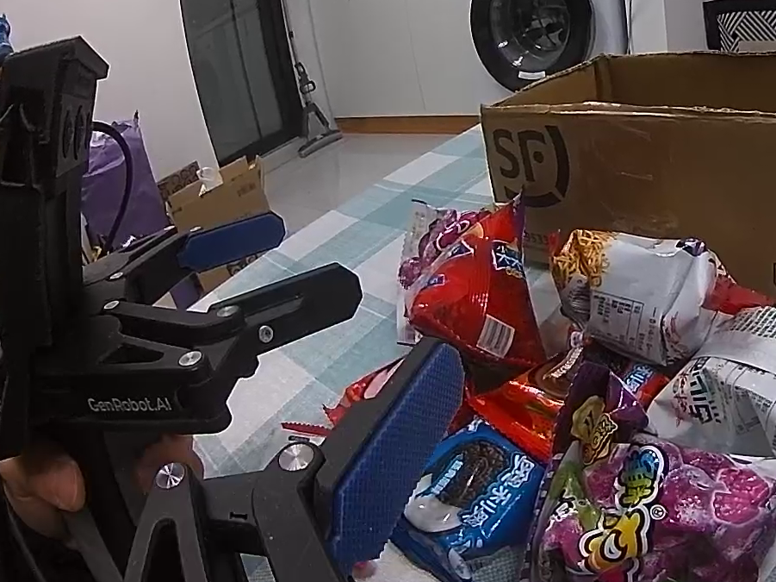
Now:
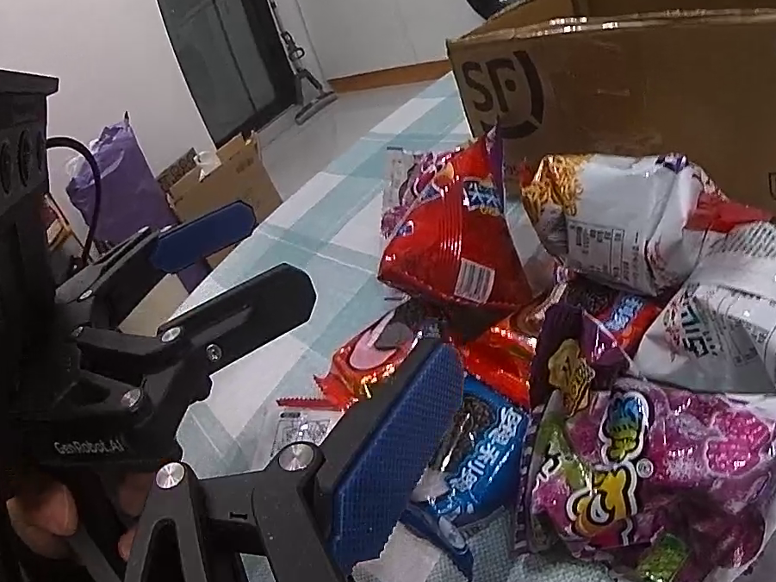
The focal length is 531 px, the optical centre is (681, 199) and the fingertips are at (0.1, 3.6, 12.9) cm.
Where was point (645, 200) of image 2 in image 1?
[664, 278]
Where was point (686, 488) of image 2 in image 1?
[694, 532]
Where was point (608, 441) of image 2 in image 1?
[622, 488]
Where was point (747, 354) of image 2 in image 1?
[749, 422]
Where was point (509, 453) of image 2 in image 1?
[520, 496]
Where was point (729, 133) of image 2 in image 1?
[741, 223]
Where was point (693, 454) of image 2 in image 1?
[701, 503]
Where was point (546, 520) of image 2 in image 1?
[557, 556]
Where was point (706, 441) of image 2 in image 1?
[713, 493]
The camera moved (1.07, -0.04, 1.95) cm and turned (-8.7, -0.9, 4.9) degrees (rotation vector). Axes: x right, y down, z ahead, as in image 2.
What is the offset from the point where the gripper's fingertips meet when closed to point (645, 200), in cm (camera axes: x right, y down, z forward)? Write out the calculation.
In image 1: (664, 278)
Lens distortion: small
Without the rotation = (664, 278) rotated by (8.7, 0.9, -4.9) degrees = (676, 198)
Shift in x = 676 − 645 = 31 px
Pixels from centre = 676 − 681 = -5 px
Depth = (focal length × move right − pixels from centre × move ahead) ÷ shift = (531 × 1.07 − (-5) × 1.95) ÷ 31 = (568.17 − (-9.75)) ÷ 31 = 577.92 ÷ 31 = 18.6 cm
Right of the camera = (x − centre x) × depth ÷ focal length = (645 − 681) × 18.6 ÷ 531 = -1.3 cm
Down from the camera = (y − centre y) × depth ÷ focal length = (200 − 199) × 18.6 ÷ 531 = 0.0 cm
From the fingertips = (right, down, depth) − fingertips = (-1.3, 0.0, 18.6) − (0.1, 3.6, 12.9) = (-1.4, -3.6, 5.7) cm
Would closing now pinch that exact spot? no
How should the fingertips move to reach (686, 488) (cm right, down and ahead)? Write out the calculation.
In image 1: (694, 532)
Lens distortion: too large to triangulate
Depth by eye ≈ 11.5 cm
Right of the camera ≈ 0.1 cm
Down from the camera ≈ 7.0 cm
From the fingertips = (right, down, depth) − fingertips = (0.1, 7.0, 11.5) − (0.1, 3.6, 12.9) = (0.0, 3.4, -1.4) cm
Would closing now pinch that exact spot? no
